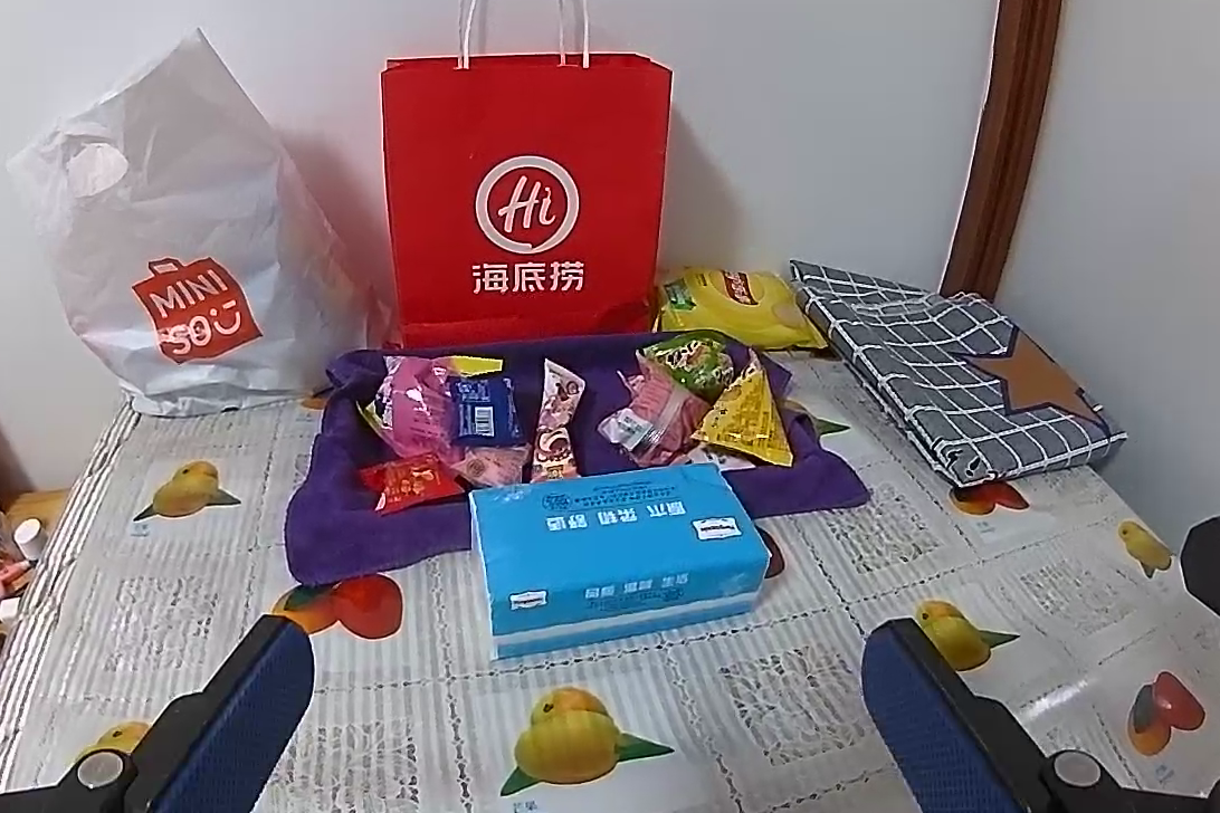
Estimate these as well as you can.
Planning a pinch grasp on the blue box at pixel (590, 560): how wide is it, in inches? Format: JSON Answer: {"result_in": 3.7}
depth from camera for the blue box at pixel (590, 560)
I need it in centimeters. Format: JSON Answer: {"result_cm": 35.2}
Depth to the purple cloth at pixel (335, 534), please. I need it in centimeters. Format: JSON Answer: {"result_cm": 39.4}
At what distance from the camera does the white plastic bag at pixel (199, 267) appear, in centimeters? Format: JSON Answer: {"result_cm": 45.6}
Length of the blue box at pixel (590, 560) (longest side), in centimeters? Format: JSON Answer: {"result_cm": 15.2}
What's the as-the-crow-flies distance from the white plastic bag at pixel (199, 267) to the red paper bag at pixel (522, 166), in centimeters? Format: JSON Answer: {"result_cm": 26.6}
